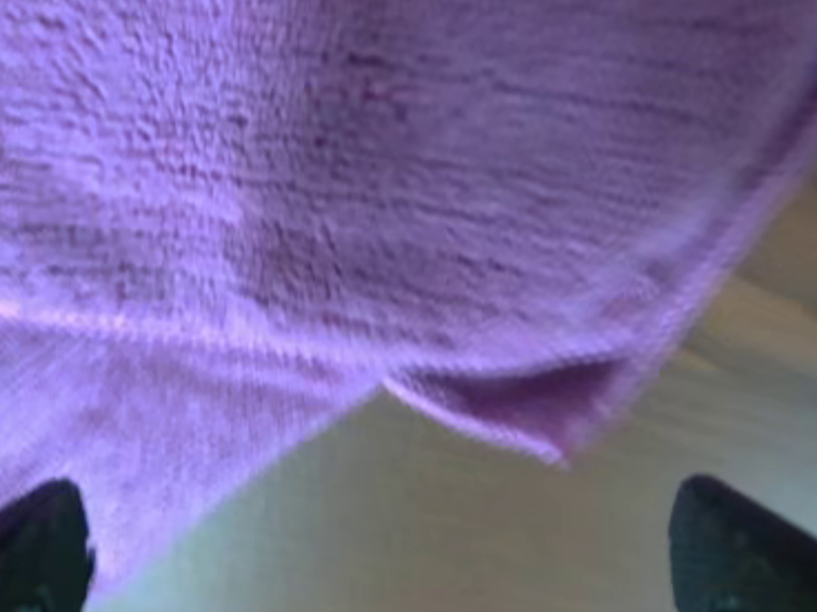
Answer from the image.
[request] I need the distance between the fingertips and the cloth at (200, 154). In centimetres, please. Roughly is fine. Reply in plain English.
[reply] Close to 8 centimetres.
